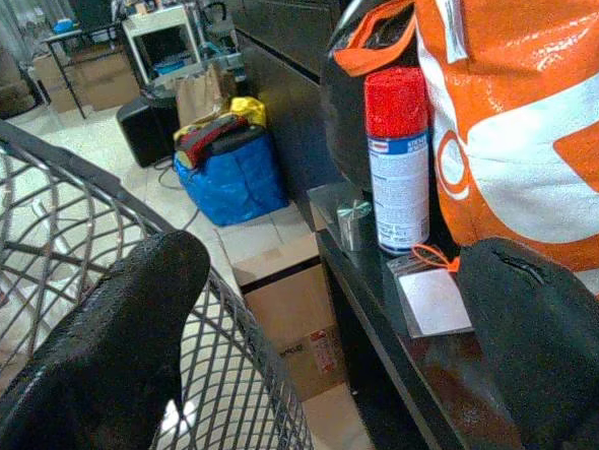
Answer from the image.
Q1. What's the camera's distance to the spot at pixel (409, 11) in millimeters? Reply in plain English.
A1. That's 373 mm.

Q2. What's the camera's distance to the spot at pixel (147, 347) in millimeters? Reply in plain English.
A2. That's 73 mm.

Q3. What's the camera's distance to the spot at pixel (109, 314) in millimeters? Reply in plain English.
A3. That's 66 mm.

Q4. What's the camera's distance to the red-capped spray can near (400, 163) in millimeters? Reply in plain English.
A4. That's 383 mm.

